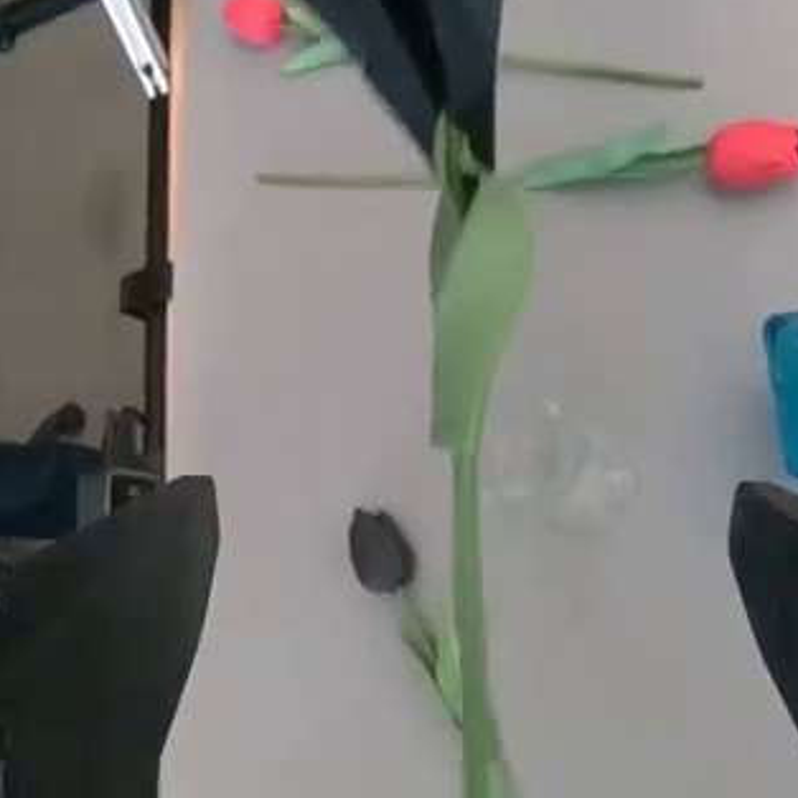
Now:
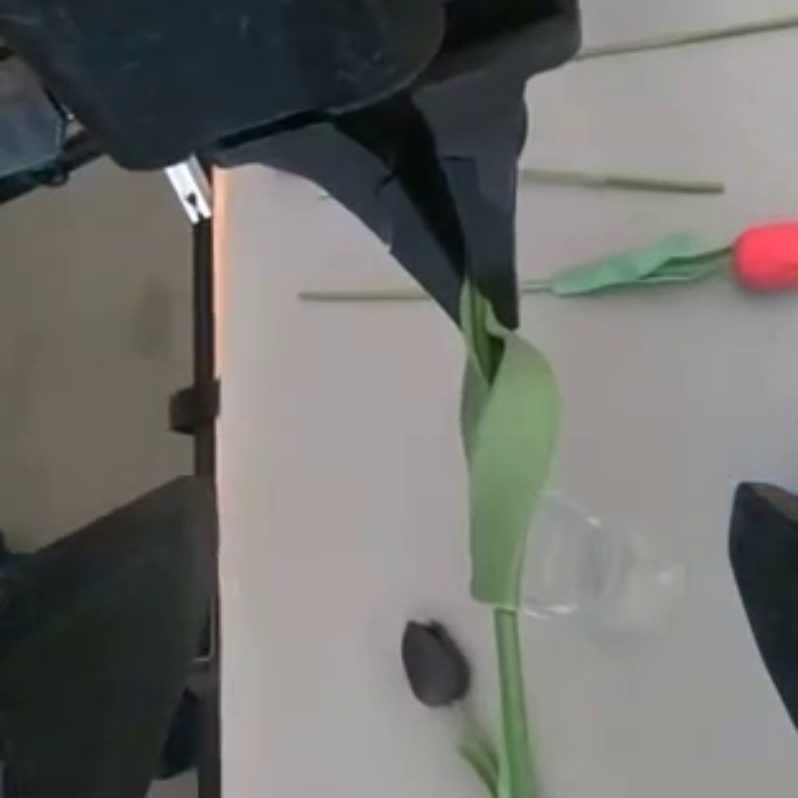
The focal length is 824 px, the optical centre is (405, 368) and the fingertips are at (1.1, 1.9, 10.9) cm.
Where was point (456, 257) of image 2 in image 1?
[433, 88]
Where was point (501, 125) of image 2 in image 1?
out of view
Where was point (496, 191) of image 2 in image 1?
[481, 16]
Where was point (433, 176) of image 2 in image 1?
out of view
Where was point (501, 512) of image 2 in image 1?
[467, 360]
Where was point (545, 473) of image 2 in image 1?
[512, 323]
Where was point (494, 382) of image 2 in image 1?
[465, 222]
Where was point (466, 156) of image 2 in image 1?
out of view
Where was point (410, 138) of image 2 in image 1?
out of view
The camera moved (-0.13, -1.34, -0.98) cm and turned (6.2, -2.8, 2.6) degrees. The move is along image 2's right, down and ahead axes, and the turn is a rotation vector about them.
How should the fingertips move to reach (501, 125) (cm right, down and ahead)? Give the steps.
In image 1: out of view, so can't triangulate
Estimated depth: about 15.3 cm
Right of the camera = (x - centre x) * depth / focal length = (501 - 405) * 15.3 / 824 = 1.8 cm
Down from the camera = (y - centre y) * depth / focal length = (125 - 368) * 15.3 / 824 = -4.5 cm
Offset = (right, down, depth) - fingertips = (1.8, -4.5, 15.3) - (1.1, 1.9, 10.9) = (0.7, -6.4, 4.4) cm
Is that point where the fingertips would close? no
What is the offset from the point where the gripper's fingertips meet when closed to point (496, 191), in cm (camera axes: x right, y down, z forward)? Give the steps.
In image 1: (481, 16)
Lens distortion: small
Without the rotation = (481, 16) rotated by (-6.2, 2.8, -2.6) degrees = (505, 112)
Parallax in y = 112 - 191 = -79 px
Pixels from centre = 112 - 368 = -256 px
Depth = (focal length * move down - pixels from centre * move ahead) / parallax = (824 * (-1.34) - (-256) * (-0.98)) / (-79) = (-1104.16 - 250.88) / (-79) = -1355.04 / (-79) = 17.2 cm
Right of the camera = (x - centre x) * depth / focal length = (496 - 405) * 17.2 / 824 = 1.9 cm
Down from the camera = (y - centre y) * depth / focal length = (191 - 368) * 17.2 / 824 = -3.7 cm
Offset = (right, down, depth) - fingertips = (1.9, -3.7, 17.2) - (1.1, 1.9, 10.9) = (0.8, -5.6, 6.3) cm
Is that point where the fingertips would close? no
